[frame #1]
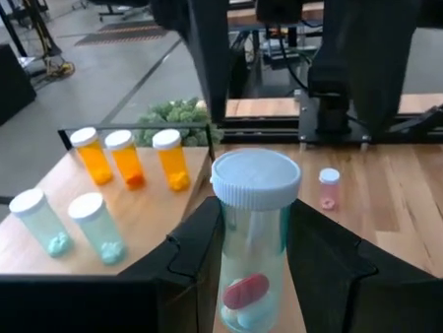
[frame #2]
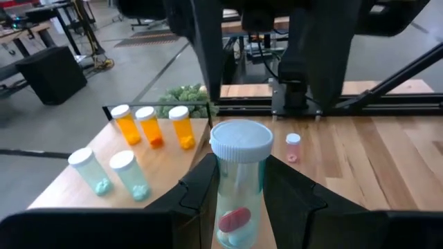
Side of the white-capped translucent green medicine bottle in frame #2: left.
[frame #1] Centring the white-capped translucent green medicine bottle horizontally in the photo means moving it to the right.
